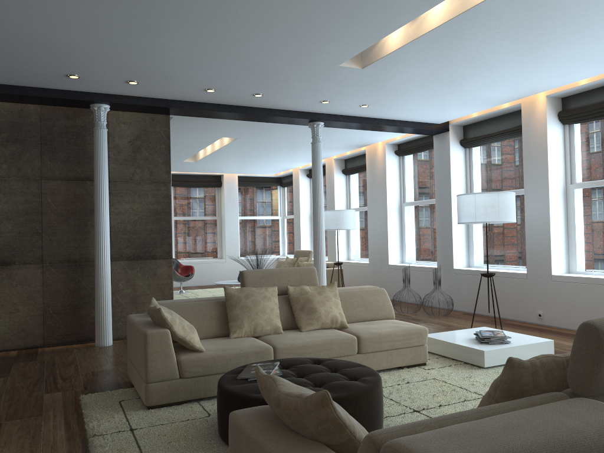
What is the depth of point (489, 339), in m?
5.088
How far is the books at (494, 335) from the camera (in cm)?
508.9
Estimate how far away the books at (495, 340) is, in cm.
508.8
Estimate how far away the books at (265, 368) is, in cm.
343.2
